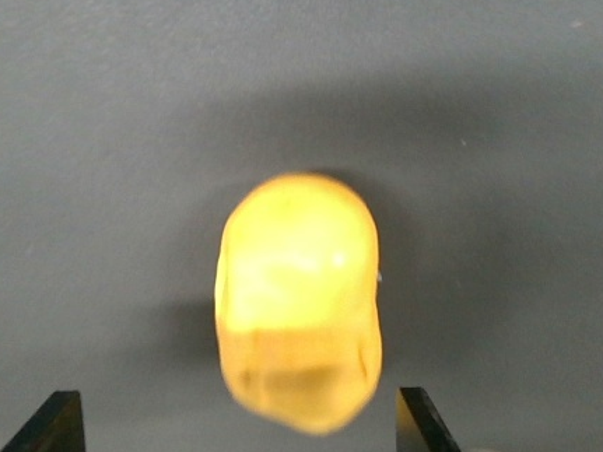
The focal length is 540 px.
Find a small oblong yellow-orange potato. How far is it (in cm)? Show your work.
Position in the image: (297, 329)
Opposite edges: (293, 174), (301, 430)
Span in pixels = sqrt((301 - 293)^2 + (430 - 174)^2) = 256 px
True span: about 8.6 cm
Distance = focal length * true span / span in pixels = 540 * 8.6 / 256 = 18.1 cm
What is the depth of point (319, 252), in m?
0.164
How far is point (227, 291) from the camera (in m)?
0.175
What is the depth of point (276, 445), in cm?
23.3
